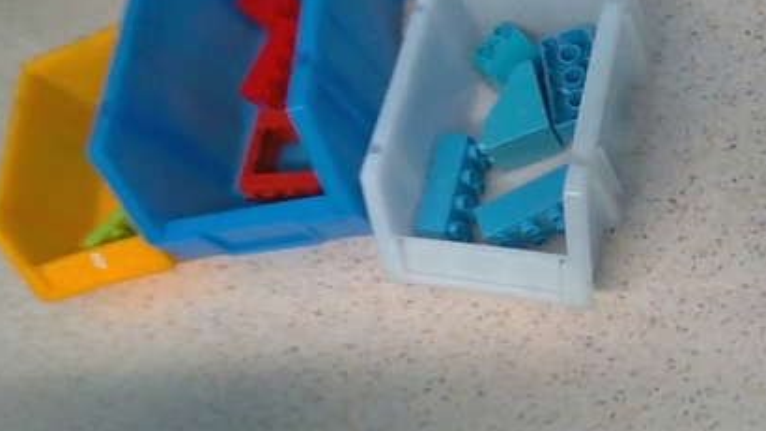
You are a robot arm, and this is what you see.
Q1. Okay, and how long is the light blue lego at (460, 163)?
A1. 6.1 centimetres

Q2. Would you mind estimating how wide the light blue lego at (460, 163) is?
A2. 3.3 centimetres

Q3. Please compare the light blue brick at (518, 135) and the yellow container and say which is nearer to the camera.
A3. The light blue brick

